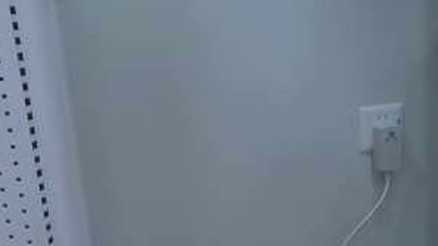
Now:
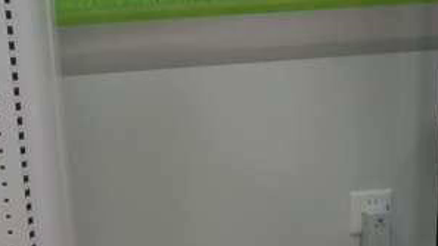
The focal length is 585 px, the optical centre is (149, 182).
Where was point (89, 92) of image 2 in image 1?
[86, 14]
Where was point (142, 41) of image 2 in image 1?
out of view
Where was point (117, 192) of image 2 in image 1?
[121, 117]
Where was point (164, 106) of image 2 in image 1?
[164, 26]
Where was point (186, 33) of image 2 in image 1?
out of view
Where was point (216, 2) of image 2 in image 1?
out of view
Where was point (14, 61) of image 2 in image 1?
out of view
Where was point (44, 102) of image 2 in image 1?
out of view
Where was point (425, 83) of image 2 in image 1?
out of view
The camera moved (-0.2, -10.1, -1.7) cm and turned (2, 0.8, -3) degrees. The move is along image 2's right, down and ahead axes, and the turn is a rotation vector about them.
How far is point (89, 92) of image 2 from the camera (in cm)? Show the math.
In image 1: (86, 14)
Lens distortion: small
Corrected for the turn = (86, 14) rotated by (-2, -0.8, 3) degrees = (87, 32)
Parallax in y = 32 - 92 = -60 px
Pixels from centre = 32 - 182 = -150 px
Depth = (focal length × move down - pixels from centre × move ahead) / parallax = (585 × (-10.1) - (-150) × (-1.7)) / (-60) = (-5908.5 - 255) / (-60) = -6163.5 / (-60) = 102.7 cm
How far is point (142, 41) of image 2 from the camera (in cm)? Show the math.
In image 1: out of view, so can't triangulate
Depth by eye ≈ 101.8 cm
